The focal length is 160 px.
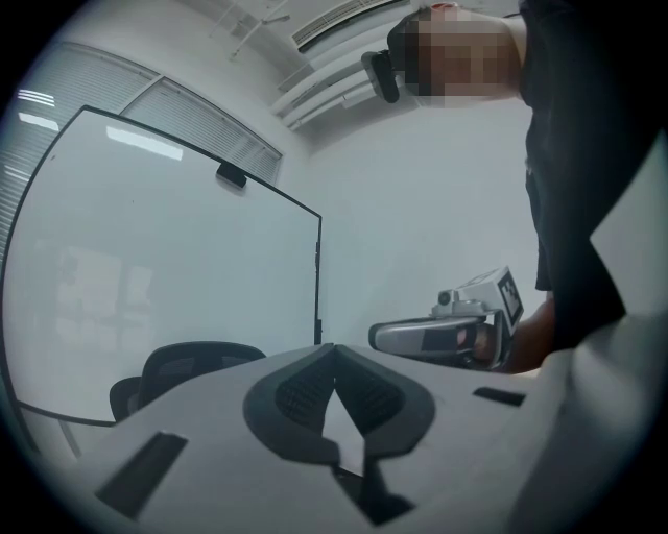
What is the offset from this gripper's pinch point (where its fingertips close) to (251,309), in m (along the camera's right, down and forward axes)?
(-0.309, 0.104, 0.416)

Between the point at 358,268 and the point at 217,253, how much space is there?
725mm

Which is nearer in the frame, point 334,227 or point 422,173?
point 422,173

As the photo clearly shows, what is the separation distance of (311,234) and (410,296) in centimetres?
61.9

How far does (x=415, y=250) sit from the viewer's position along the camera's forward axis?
2.531ft

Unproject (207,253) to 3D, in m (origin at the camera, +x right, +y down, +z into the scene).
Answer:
(-0.402, -0.040, 0.421)

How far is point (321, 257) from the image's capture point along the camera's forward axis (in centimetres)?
111.3

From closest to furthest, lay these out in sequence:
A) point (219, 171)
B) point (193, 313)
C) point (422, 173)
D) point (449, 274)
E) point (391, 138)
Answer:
1. point (193, 313)
2. point (219, 171)
3. point (449, 274)
4. point (422, 173)
5. point (391, 138)

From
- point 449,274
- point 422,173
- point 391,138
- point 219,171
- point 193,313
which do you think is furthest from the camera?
point 391,138

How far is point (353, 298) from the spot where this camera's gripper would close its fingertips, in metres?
0.827

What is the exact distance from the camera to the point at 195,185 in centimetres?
38.8

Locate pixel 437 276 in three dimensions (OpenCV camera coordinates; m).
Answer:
(0.513, 0.052, 0.687)

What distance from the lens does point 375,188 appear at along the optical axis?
3.210 ft

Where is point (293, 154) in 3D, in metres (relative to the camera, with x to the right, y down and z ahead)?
(-0.374, -1.059, 1.281)

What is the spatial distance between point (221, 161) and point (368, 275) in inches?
35.09

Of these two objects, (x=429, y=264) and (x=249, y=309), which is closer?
(x=249, y=309)

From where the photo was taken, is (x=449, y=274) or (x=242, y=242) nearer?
(x=242, y=242)

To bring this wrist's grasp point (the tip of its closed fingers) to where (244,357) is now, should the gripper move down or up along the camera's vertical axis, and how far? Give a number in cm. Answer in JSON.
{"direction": "down", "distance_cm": 18.0}

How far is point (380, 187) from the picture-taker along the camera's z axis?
0.957 meters

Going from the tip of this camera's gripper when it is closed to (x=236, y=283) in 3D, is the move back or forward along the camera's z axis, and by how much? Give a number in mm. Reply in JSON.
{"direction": "forward", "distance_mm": 384}

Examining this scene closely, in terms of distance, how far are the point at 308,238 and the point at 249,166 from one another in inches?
29.13

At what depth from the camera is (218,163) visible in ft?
1.469

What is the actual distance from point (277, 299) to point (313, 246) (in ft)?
1.177

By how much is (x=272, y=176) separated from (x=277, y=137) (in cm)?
42.7

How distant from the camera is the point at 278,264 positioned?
0.648 m

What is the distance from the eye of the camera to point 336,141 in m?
1.307

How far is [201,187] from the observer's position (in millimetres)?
405
